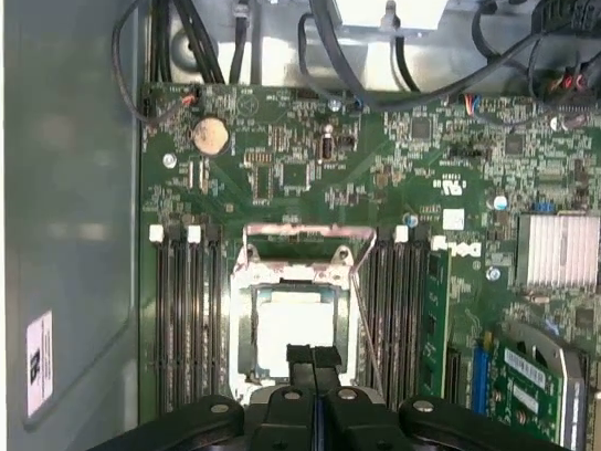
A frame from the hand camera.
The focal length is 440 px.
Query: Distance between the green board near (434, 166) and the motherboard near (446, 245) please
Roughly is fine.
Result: 5 cm
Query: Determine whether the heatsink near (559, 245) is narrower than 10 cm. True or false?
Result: true
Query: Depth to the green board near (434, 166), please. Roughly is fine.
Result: 26 cm
